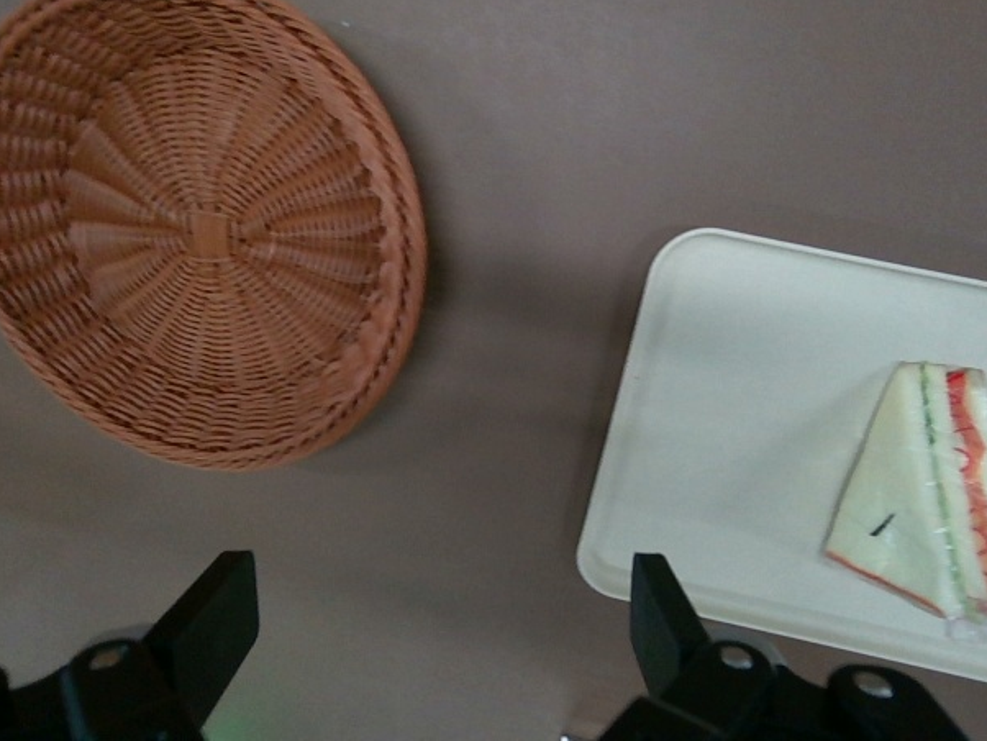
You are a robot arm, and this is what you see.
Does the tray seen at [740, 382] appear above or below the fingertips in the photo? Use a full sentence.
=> In the photo, the tray seen at [740, 382] is above the fingertips.
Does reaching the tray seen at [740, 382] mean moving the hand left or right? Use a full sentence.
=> Aligning the TCP with the tray seen at [740, 382] requires a shift to the right.
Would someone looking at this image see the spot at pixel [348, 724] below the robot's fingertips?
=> Yes.
